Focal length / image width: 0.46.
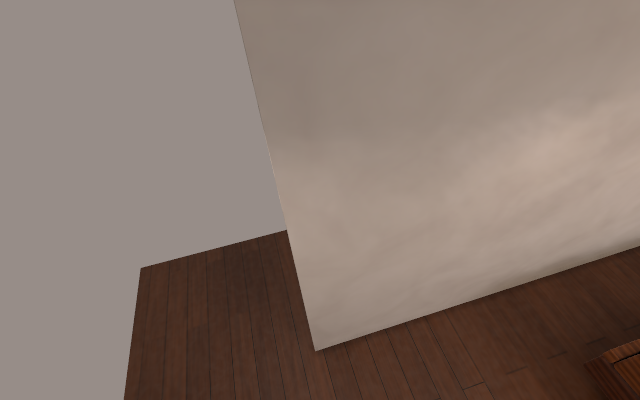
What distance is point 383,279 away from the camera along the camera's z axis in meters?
1.404

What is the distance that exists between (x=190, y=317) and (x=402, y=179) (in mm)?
1850

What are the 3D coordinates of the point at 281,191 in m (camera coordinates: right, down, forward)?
(-0.103, -0.023, 0.811)

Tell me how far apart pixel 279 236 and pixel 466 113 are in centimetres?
192.0

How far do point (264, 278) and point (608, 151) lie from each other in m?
2.016

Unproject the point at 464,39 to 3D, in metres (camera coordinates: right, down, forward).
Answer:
(0.305, -0.339, 0.640)

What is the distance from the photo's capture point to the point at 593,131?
101.7 cm

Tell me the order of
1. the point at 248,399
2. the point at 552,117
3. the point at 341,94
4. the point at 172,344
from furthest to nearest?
the point at 172,344, the point at 248,399, the point at 552,117, the point at 341,94

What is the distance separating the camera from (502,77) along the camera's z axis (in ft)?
2.433

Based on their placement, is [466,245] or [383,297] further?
[383,297]

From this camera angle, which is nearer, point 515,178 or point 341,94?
point 341,94

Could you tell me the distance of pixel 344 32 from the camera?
56.1 cm

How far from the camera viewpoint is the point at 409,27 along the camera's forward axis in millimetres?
588

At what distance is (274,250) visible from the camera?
240.8cm

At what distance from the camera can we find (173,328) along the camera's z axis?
6.694 ft

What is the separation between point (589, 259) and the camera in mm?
2142

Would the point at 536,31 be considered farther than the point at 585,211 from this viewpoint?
No

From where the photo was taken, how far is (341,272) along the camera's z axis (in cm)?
123.8

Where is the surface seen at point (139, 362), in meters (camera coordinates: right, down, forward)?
(-1.139, 1.025, 1.910)

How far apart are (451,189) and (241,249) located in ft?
5.974

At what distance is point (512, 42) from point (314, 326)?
1439 mm

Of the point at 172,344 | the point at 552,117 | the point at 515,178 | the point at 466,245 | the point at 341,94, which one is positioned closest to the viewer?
the point at 341,94

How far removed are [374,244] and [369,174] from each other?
15.10 inches
